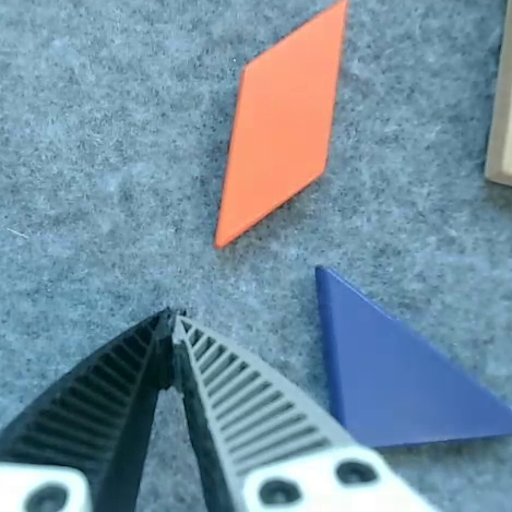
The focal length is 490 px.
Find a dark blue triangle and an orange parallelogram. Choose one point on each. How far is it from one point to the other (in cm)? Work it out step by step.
Dark blue triangle: at (399, 392), depth ~ 12.0 cm
Orange parallelogram: at (282, 127), depth ~ 12.5 cm
Offset across the image ~ 7.1 cm
Depth offset = 12.5 - 12.0 = 0.5 cm
Straight-line distance = sqrt(offset across the image**2 + depth offset**2) = sqrt(7.1**2 + 0.5**2) = 7.1 cm
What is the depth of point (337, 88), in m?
0.136
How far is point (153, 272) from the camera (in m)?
0.132
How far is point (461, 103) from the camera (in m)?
0.135
